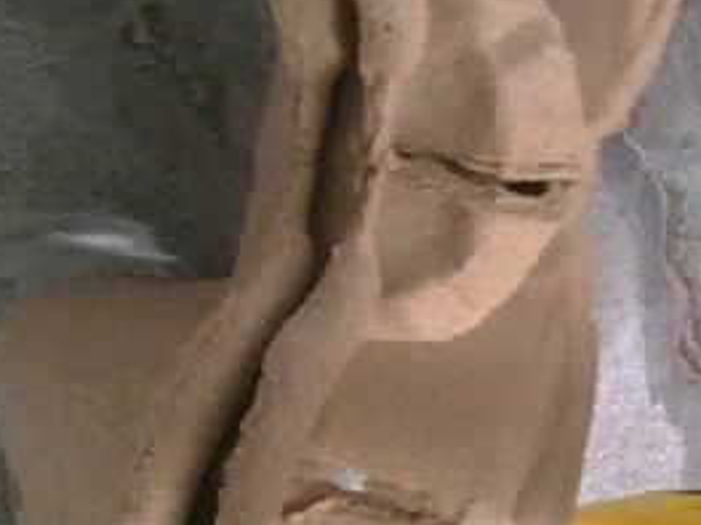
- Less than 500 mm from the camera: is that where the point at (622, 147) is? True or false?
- True
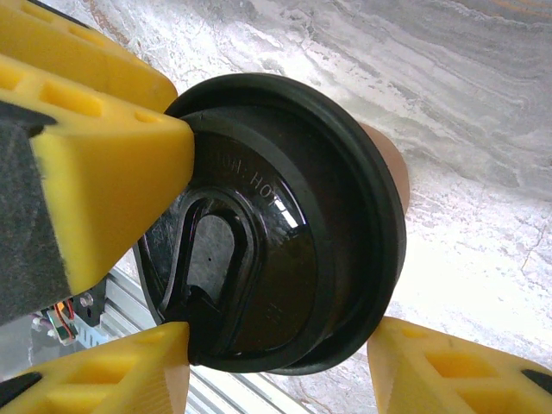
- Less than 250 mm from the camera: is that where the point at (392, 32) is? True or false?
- True
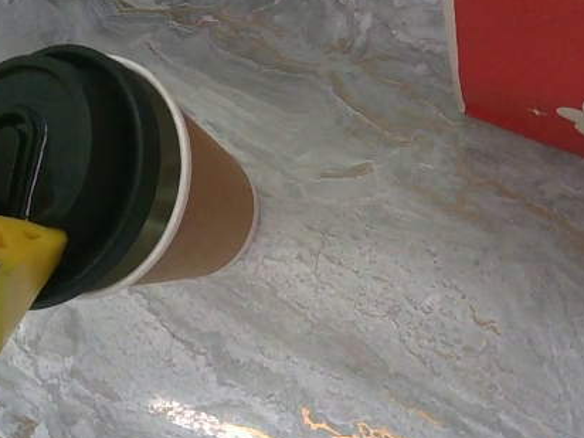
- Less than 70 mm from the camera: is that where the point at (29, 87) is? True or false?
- False
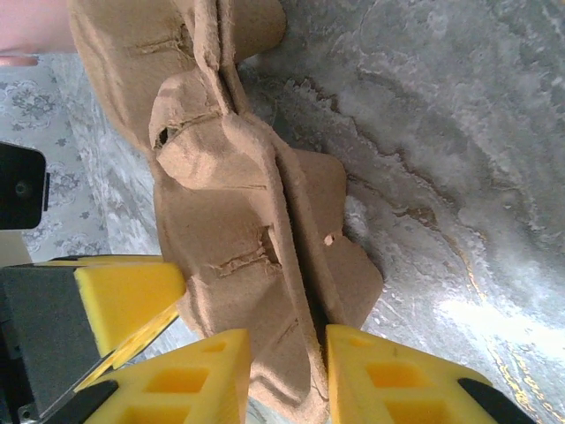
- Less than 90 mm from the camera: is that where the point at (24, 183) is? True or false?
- False
